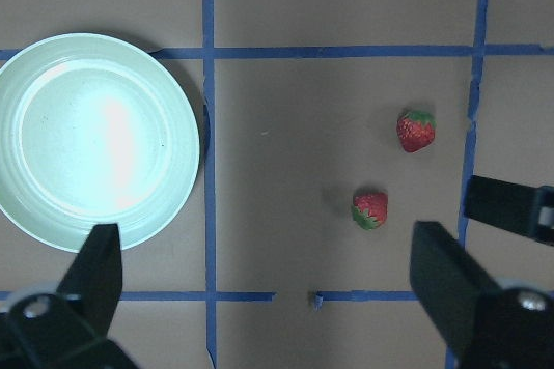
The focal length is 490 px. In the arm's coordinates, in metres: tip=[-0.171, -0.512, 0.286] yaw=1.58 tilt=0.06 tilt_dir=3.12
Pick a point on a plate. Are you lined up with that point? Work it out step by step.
Plate: pixel (87, 136)
Where the gripper would land: (249, 114)
Gap right in the picture ≈ -0.147 m
Gap up in the picture ≈ -0.018 m
Picture right, in the arm's axes = (cos(yaw), sin(yaw)) = (cos(1.58), sin(1.58)) = (-0.009, 1.000)
Picture up, in the arm's axes = (-sin(yaw), cos(yaw)) = (-1.000, -0.009)
Move = gap right × picture right + gap up × picture up = -0.147 × (-0.009, 1.000) + (-0.018) × (-1.000, -0.009) = (0.019, -0.147) m
New position = tip + move = (-0.171, -0.512) + (0.019, -0.147) = (-0.152, -0.659) m
Length of the move = √(0.019² + (-0.147)²) = 0.148 m
Lined up (within 0.02 m)? 0.148 ≥ 0.02, so no
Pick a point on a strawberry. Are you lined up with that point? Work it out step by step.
Strawberry: pixel (416, 126)
Where the gripper would land: (249, 114)
Gap right in the picture ≈ 0.141 m
Gap up in the picture ≈ -0.008 m
Picture right, in the arm's axes = (cos(yaw), sin(yaw)) = (cos(1.58), sin(1.58)) = (-0.009, 1.000)
Picture up, in the arm's axes = (-sin(yaw), cos(yaw)) = (-1.000, -0.009)
Move = gap right × picture right + gap up × picture up = 0.141 × (-0.009, 1.000) + (-0.008) × (-1.000, -0.009) = (0.007, 0.141) m
New position = tip + move = (-0.171, -0.512) + (0.007, 0.141) = (-0.164, -0.371) m
Length of the move = √(0.007² + 0.141²) = 0.141 m
Lined up (within 0.02 m)? 0.141 ≥ 0.02, so no
